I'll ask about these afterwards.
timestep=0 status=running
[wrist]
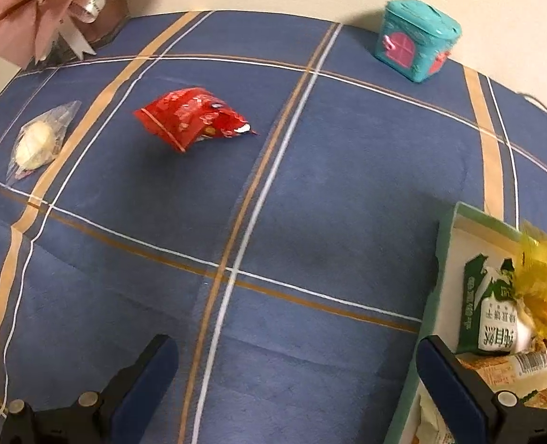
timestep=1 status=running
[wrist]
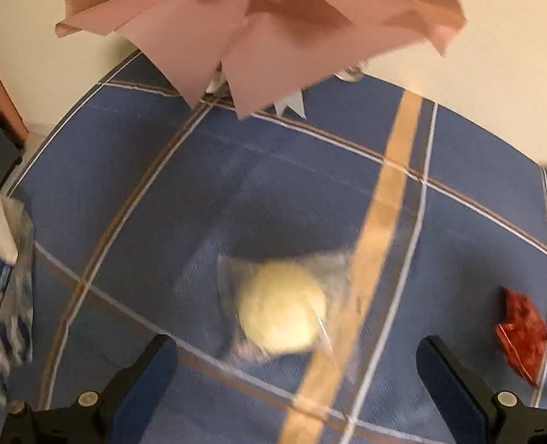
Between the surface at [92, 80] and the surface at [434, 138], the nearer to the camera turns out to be the surface at [434, 138].
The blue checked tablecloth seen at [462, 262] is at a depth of 8 inches.
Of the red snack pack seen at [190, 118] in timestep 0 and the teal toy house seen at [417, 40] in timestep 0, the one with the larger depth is the teal toy house.
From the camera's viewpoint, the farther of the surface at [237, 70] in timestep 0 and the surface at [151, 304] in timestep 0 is the surface at [237, 70] in timestep 0.
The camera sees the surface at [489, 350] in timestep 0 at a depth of 5 inches.
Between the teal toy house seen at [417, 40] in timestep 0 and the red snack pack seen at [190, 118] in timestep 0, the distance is 10 inches.
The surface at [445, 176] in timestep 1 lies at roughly 10 inches from the camera.
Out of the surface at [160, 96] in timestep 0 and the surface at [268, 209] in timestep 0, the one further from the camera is the surface at [160, 96] in timestep 0.
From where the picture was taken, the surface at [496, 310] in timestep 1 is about 7 inches away.
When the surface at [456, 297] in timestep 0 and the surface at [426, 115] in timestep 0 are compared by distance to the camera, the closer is the surface at [456, 297] in timestep 0.
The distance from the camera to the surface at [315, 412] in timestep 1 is 6 inches.
